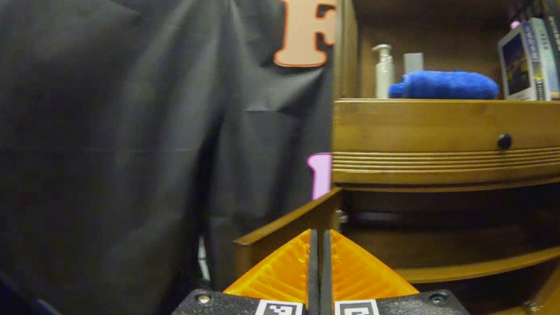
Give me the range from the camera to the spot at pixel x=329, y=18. 60.3 centimeters
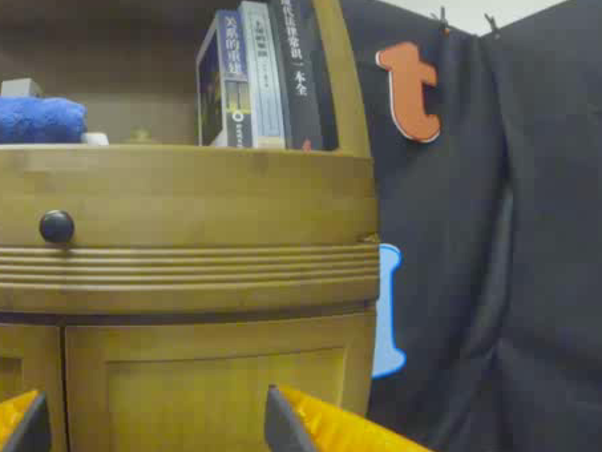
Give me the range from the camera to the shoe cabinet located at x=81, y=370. 28.7 centimeters
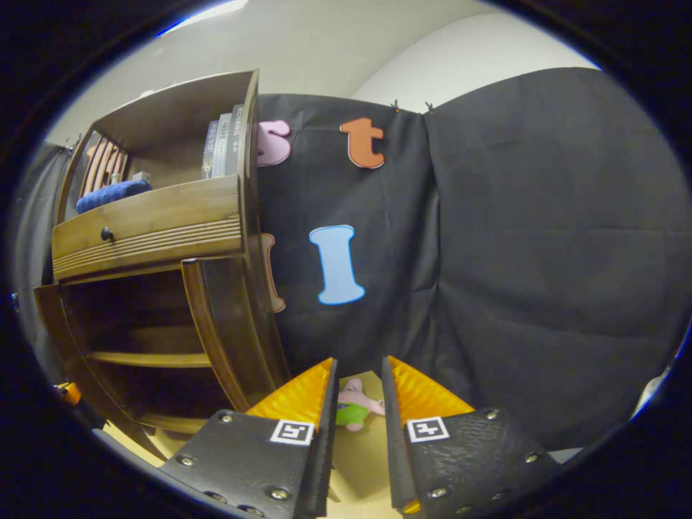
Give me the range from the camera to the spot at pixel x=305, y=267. 74.4 centimeters
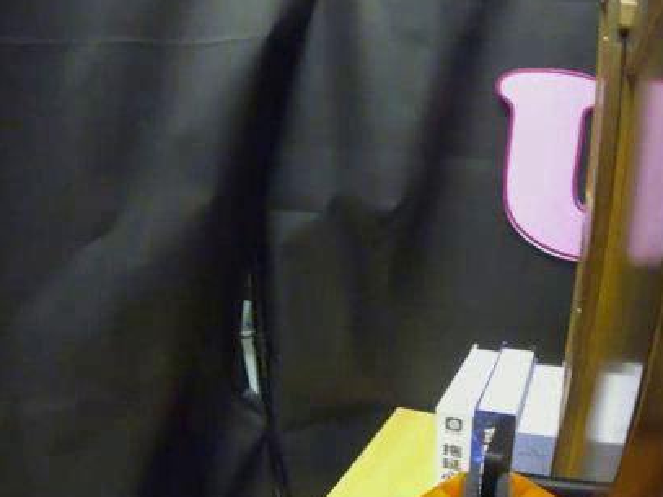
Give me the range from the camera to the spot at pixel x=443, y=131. 59.1 centimeters
